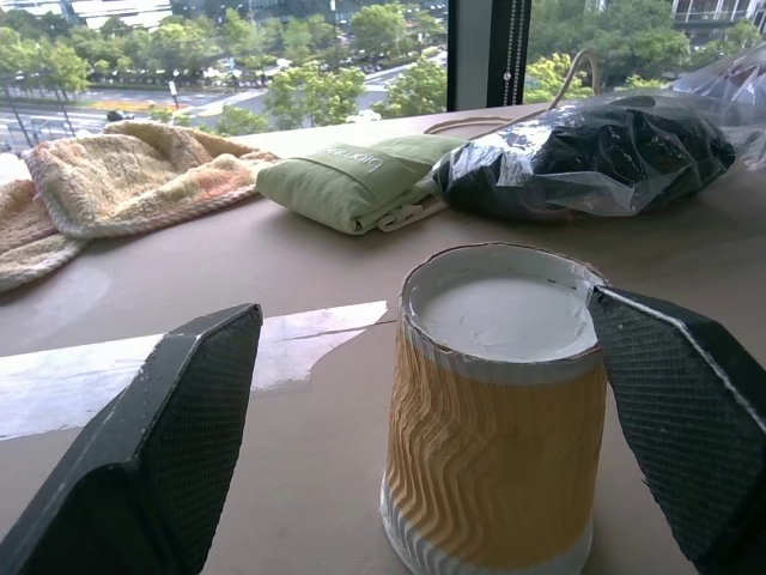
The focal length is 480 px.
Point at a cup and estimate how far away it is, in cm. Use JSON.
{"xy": [498, 401], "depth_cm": 10.8}
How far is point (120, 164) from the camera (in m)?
0.404
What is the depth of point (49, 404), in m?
0.215
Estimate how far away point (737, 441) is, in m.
0.060
